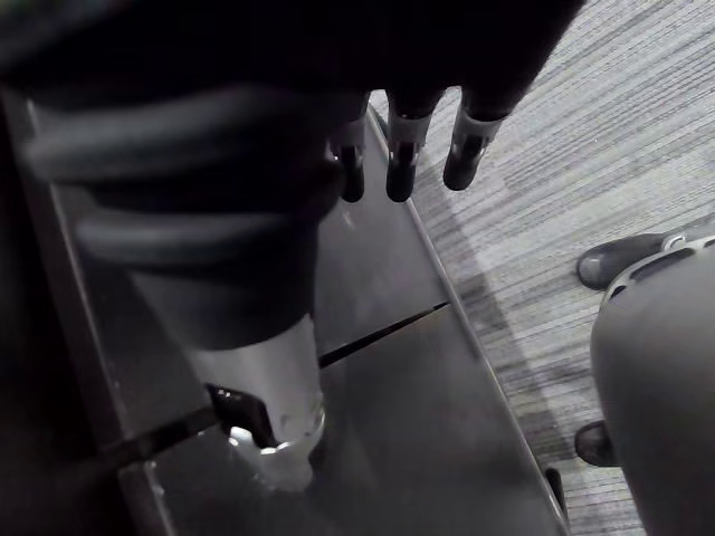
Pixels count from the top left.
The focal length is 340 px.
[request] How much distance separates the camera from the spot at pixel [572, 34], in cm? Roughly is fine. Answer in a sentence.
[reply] The distance from the camera to the spot at pixel [572, 34] is 49 centimeters.
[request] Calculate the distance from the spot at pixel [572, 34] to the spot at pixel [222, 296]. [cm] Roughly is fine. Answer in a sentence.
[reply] The segment joining the spot at pixel [572, 34] and the spot at pixel [222, 296] has a length of 66 centimeters.
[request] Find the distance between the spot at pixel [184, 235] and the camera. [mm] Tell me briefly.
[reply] The spot at pixel [184, 235] sits 46 millimeters from the camera.
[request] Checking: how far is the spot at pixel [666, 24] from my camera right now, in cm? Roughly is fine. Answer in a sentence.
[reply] The z-distance from the camera to the spot at pixel [666, 24] is 44 centimeters.
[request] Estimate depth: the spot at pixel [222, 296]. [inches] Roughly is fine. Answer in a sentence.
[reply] The spot at pixel [222, 296] appears at a camera distance of 2 inches.
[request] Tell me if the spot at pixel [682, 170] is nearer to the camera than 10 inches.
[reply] No.
